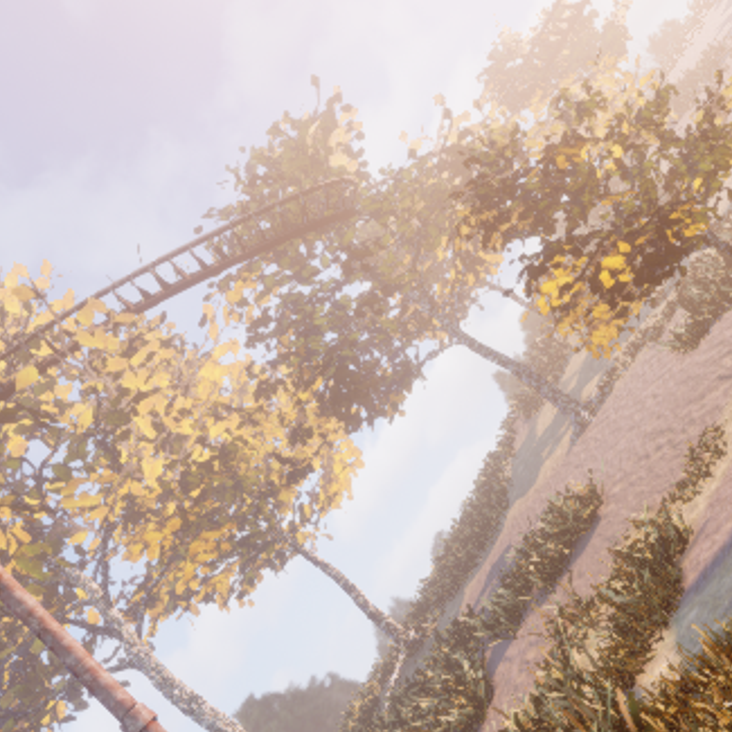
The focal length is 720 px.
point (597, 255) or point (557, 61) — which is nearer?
point (597, 255)

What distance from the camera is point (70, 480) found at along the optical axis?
92.1ft

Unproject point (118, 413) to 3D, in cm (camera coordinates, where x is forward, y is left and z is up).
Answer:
(3085, 1092, -205)

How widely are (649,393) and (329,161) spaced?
18117mm

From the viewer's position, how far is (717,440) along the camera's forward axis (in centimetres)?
1654

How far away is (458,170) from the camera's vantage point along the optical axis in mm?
32160

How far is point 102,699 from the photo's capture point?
181 inches

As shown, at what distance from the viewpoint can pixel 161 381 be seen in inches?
1490

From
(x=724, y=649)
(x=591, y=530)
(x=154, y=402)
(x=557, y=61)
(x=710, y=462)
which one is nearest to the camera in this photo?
(x=724, y=649)

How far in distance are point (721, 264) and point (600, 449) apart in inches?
289

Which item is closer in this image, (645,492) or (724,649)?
(724,649)

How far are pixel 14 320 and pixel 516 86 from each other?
35.6m

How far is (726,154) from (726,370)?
23.7ft

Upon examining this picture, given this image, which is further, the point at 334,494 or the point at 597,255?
the point at 334,494

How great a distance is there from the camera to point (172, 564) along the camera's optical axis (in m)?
38.1

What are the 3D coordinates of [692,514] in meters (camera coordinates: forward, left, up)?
(14.96, -6.48, -2.97)

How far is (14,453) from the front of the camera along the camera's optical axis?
3568 cm

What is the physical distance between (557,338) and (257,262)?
2215 centimetres

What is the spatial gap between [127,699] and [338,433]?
36448mm

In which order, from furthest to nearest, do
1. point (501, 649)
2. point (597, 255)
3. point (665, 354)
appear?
point (665, 354) > point (501, 649) > point (597, 255)

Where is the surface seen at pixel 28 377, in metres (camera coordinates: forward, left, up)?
(27.43, 13.32, -0.43)

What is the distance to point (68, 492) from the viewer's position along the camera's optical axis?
29.0 metres

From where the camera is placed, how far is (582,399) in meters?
34.1
